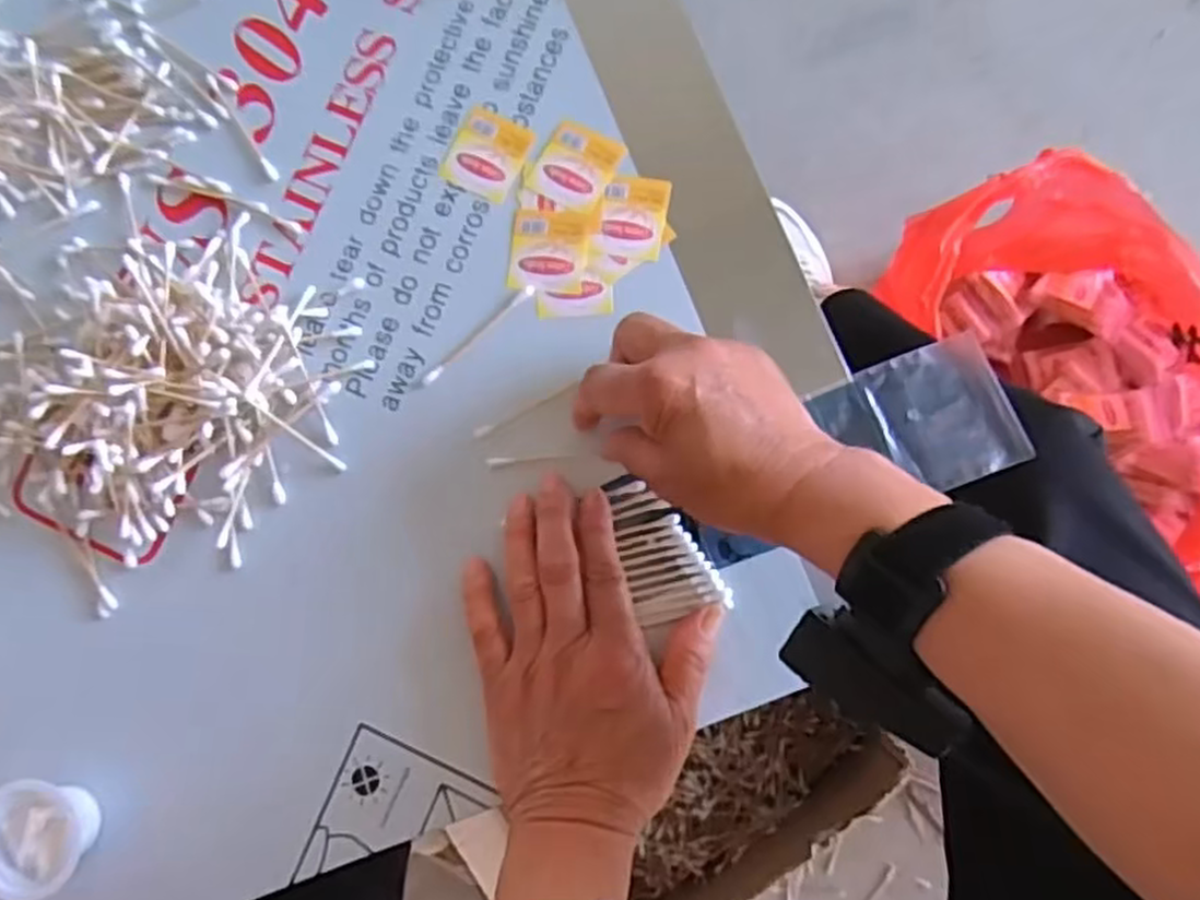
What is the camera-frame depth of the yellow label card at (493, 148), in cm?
43.9
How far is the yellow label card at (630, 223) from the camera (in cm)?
42.7
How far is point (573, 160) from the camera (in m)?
0.43
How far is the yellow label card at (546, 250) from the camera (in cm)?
43.0
